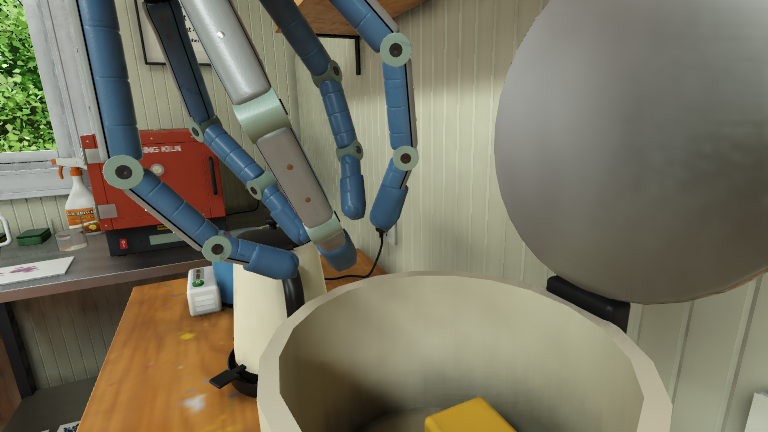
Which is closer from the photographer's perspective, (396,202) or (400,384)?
(396,202)

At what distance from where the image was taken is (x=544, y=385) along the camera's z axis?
0.274m

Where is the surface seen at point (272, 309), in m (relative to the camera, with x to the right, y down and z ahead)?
(-0.154, 0.129, 0.541)

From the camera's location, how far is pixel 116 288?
1532mm

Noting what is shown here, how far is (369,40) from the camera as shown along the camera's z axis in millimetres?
167

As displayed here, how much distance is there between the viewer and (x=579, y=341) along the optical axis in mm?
241

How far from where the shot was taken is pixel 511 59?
50.8 cm

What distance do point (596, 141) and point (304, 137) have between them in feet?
4.907

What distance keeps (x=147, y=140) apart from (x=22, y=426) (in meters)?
1.089

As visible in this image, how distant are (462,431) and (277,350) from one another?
13.3 cm

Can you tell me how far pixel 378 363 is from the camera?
308 millimetres

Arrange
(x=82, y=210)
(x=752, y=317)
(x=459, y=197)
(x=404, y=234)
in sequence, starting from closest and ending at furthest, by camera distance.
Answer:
(x=752, y=317)
(x=459, y=197)
(x=404, y=234)
(x=82, y=210)

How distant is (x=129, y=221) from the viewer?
1092mm

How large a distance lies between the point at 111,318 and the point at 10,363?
0.320 metres

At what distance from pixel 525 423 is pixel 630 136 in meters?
0.217

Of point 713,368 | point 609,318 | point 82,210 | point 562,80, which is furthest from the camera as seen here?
point 82,210

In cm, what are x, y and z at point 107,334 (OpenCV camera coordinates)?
(-110.0, 47.1, 155.6)

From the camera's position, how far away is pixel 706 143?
0.603ft

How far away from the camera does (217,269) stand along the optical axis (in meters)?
0.811

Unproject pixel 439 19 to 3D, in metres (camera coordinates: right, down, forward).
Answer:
(0.091, -0.323, 0.643)

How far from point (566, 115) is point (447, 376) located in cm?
21.9

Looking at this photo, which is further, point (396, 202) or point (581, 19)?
point (581, 19)

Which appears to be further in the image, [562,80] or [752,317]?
[752,317]
